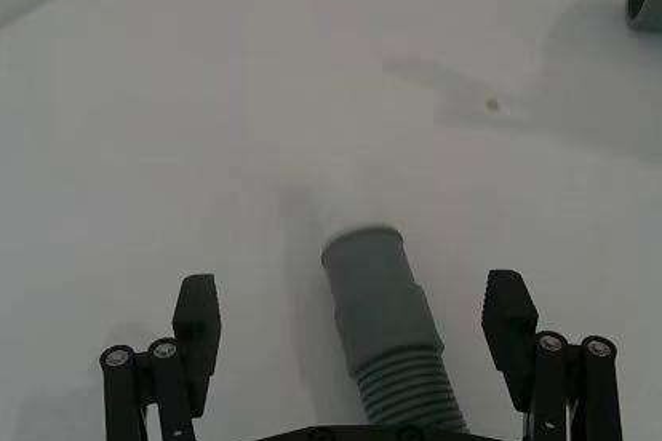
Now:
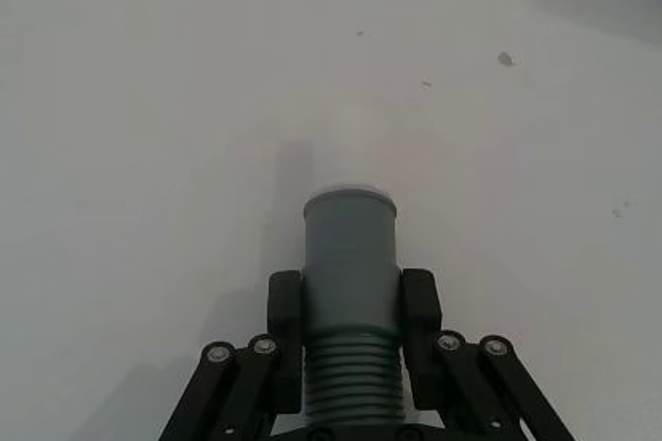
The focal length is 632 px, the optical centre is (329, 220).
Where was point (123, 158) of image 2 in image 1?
[151, 220]
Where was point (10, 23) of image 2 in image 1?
[45, 106]
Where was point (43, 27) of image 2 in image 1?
[75, 108]
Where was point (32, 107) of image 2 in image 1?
[68, 179]
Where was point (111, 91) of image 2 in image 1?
[137, 161]
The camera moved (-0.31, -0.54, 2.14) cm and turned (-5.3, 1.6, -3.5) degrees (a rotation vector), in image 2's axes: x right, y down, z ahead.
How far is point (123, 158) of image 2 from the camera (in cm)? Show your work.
Same point in image 1: (151, 220)
Lens distortion: small
Corrected for the turn = (151, 220) rotated by (5.3, -1.6, 3.5) degrees = (133, 150)
Parallax in x = 133 − 123 = 10 px
Pixels from centre = 133 − 329 = -196 px
Depth = (focal length × move right − pixels from centre × move ahead) / parallax = (632 × (-0.31) − (-196) × 2.14) / 10 = (-195.92 − (-419.44)) / 10 = 223.52 / 10 = 22.4 cm
